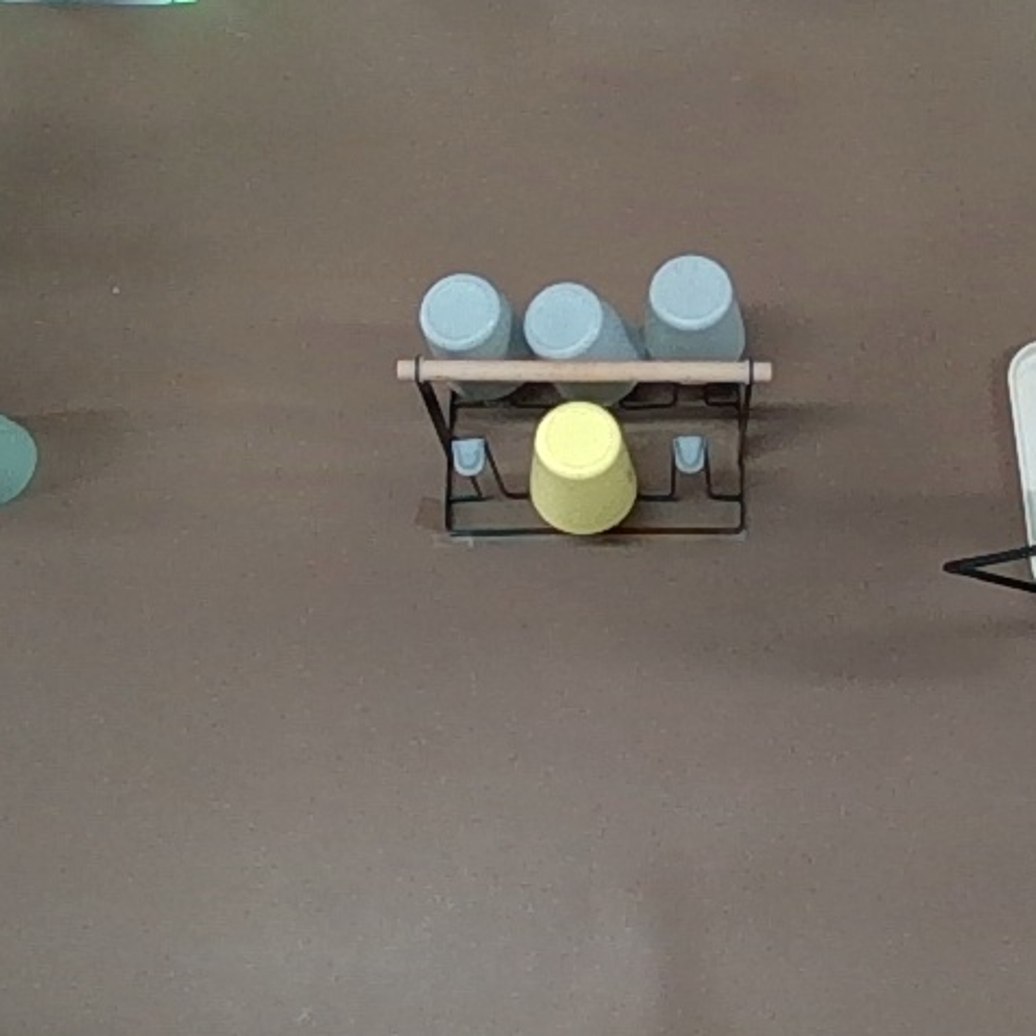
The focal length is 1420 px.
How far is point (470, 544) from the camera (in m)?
1.105
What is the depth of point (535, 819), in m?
1.038
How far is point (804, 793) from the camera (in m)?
1.041
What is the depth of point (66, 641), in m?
1.080
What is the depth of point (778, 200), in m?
1.202
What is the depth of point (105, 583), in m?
1.095
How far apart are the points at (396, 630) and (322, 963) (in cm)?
24.4
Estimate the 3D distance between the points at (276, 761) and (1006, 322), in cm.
67.3
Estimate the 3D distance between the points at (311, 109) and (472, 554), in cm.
43.2
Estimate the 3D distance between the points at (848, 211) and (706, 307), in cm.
27.4
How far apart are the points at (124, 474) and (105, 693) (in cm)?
17.5
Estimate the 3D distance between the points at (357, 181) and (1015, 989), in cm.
82.3
